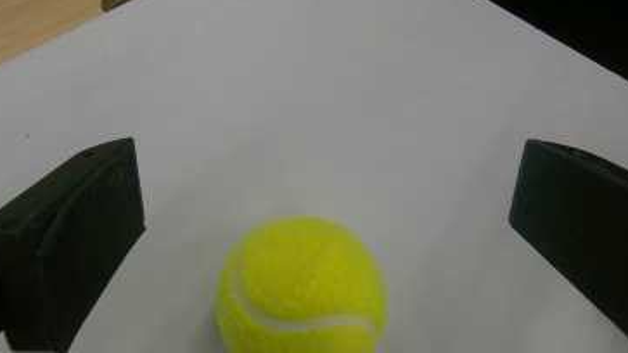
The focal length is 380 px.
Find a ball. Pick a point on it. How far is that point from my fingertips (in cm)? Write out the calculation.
Where the fingertips would meet: pixel (319, 152), depth: about 11.2 cm
Ball: pixel (301, 288), depth: about 12.3 cm
Forward = object depth - fingertip depth = 12.3 - 11.2 = 1.1 cm
Right of the fingertips: about -0.5 cm
Down from the fingertips: about 4.5 cm
Total distance = sqrt(forward^2 + right^2 + down^2) = sqrt(1.1^2 + (-0.5)^2 + 4.5^2) = 4.7 cm
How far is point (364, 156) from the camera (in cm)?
23.7
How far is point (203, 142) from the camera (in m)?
0.219
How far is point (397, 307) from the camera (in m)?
0.192
